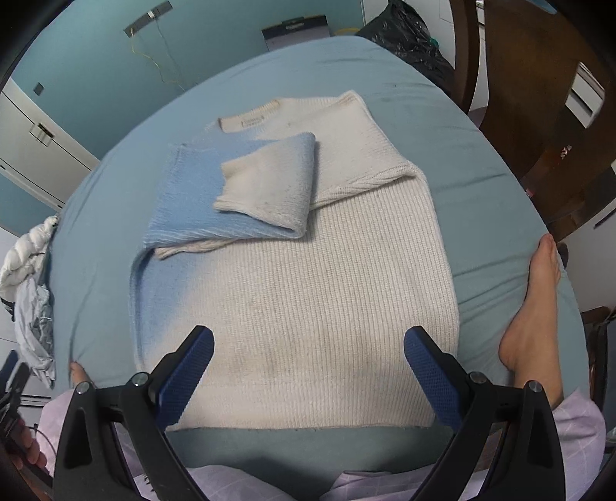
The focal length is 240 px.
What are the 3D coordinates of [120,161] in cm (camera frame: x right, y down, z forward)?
(-64.9, -35.0, 57.7)

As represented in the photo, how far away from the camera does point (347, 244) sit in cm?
31.8

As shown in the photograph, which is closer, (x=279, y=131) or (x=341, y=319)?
(x=341, y=319)

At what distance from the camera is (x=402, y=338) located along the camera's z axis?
265 mm

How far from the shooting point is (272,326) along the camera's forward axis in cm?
31.1

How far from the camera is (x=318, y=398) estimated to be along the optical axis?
0.27 m

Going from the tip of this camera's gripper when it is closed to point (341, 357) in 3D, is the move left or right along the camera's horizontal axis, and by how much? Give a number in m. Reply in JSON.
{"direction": "right", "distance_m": 0.044}

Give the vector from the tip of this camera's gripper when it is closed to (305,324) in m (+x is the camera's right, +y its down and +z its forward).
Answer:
(-0.002, 0.045, 0.172)

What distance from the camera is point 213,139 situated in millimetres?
450

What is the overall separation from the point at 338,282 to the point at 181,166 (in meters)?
0.42

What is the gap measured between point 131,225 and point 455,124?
0.75 meters

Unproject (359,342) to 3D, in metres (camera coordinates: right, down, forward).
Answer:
(0.066, 0.100, 0.277)

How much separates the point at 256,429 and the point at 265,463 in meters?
0.06

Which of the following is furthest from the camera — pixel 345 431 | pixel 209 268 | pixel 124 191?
pixel 124 191

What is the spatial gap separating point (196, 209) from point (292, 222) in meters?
0.20

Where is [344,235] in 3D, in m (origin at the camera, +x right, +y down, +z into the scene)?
(0.053, -0.036, 0.323)

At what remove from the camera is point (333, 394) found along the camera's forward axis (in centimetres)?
26.7

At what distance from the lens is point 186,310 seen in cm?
34.3

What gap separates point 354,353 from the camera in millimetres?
275

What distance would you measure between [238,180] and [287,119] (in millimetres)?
170

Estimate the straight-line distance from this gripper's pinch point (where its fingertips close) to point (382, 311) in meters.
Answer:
0.18

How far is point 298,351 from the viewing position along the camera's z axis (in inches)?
11.56

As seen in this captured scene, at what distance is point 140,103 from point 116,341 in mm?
1597

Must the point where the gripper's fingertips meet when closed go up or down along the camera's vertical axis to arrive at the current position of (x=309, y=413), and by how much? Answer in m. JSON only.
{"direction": "down", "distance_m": 0.162}

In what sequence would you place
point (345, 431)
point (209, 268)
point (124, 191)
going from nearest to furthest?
point (345, 431) < point (209, 268) < point (124, 191)

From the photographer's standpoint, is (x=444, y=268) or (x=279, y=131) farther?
(x=279, y=131)

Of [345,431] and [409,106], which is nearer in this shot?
[345,431]
